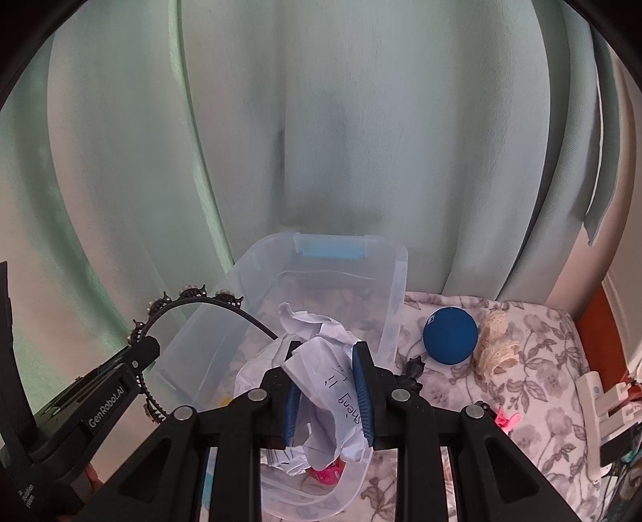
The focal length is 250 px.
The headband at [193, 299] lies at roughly eighteen centimetres from the camera.
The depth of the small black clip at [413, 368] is thirty centimetres.
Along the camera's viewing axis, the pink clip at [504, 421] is twenty-one centimetres out.
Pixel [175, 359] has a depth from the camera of twenty-one centimetres.
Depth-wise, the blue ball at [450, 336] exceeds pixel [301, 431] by twenty centimetres.
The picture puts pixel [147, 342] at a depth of fifteen centimetres.
